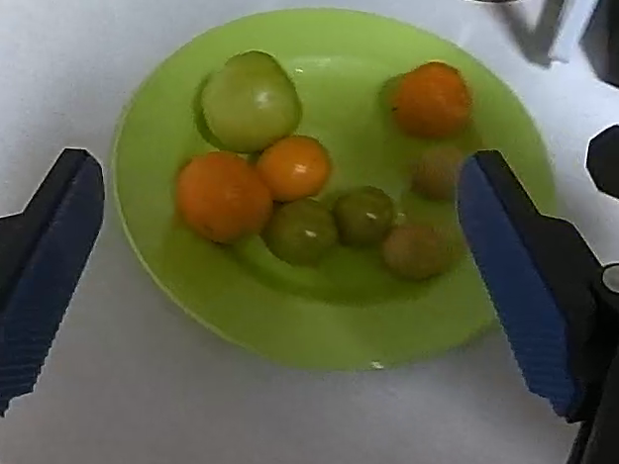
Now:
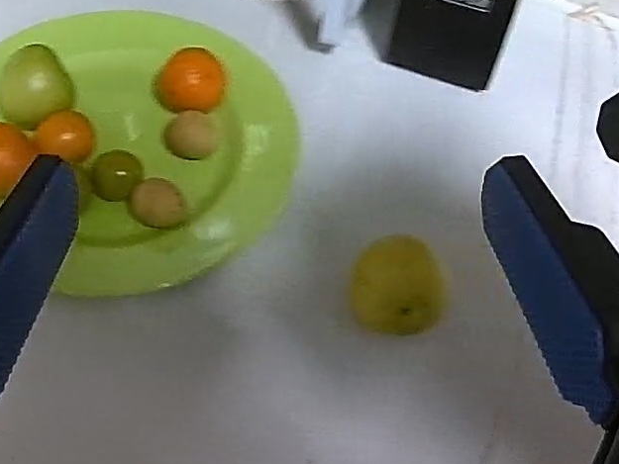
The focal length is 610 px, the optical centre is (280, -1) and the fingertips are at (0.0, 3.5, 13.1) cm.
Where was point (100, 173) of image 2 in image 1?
[345, 214]
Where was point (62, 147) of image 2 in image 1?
[294, 181]
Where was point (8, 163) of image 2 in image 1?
[237, 203]
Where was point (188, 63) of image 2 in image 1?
[434, 82]
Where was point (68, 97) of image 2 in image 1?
[296, 118]
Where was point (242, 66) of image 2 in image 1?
[478, 83]
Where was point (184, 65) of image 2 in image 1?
[431, 84]
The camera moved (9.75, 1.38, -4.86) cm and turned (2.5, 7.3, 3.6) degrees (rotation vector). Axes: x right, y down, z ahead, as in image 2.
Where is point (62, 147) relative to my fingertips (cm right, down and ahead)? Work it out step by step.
Match in image 1: (294, 181)
Lens distortion: too large to triangulate
Estimated depth ≈ 31.1 cm
Right of the camera ≈ -11.9 cm
Down from the camera ≈ 8.1 cm
From the fingertips = (right, down, depth) - fingertips = (-11.9, 8.1, 31.1) - (0.0, 3.5, 13.1) = (-11.9, 4.6, 18.0) cm
Between the fingers? no
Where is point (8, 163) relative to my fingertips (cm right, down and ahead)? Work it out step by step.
Match in image 1: (237, 203)
Lens distortion: too large to triangulate
Estimated depth ≈ 28.4 cm
Right of the camera ≈ -14.0 cm
Down from the camera ≈ 8.5 cm
From the fingertips = (right, down, depth) - fingertips = (-14.0, 8.5, 28.4) - (0.0, 3.5, 13.1) = (-14.0, 5.0, 15.3) cm
Between the fingers? no
